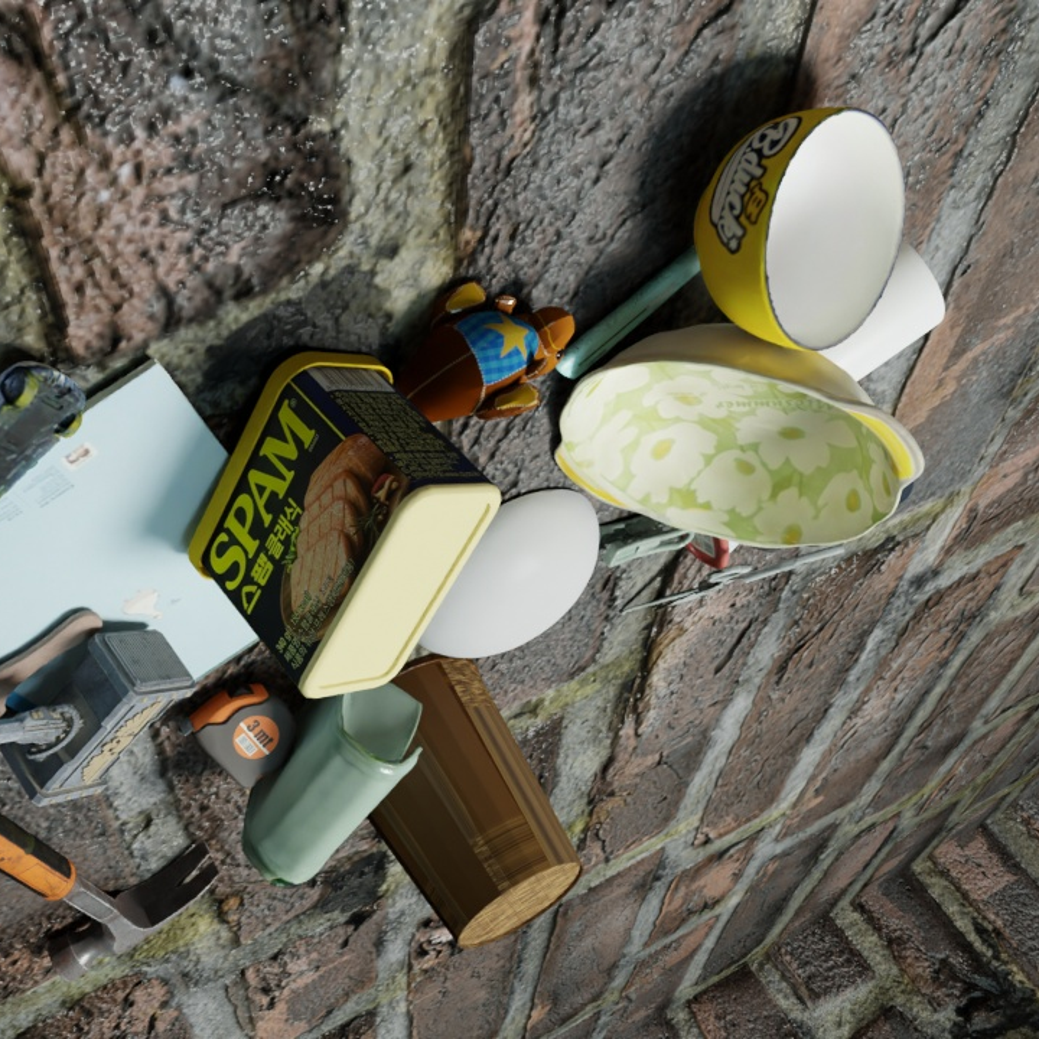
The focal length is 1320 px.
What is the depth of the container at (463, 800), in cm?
93.0
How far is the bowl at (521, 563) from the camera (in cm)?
87.3
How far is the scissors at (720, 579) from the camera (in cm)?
99.6
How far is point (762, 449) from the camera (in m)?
0.72
